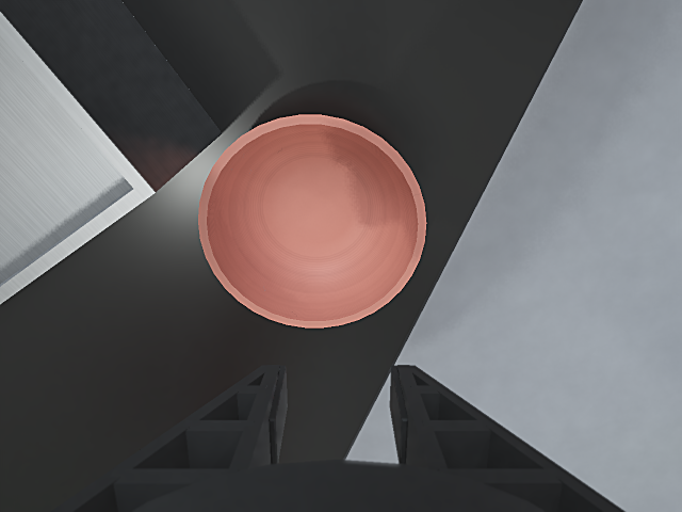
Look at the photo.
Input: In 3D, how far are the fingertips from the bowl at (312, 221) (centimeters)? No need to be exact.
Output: 9 centimeters
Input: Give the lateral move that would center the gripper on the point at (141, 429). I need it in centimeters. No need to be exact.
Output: Left by 10 centimeters
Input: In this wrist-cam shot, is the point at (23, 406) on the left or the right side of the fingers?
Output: Left
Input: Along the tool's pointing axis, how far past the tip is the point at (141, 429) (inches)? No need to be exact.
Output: 4 inches
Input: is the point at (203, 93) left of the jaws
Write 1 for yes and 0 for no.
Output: 1
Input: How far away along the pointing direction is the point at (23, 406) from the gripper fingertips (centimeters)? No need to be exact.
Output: 10 centimeters
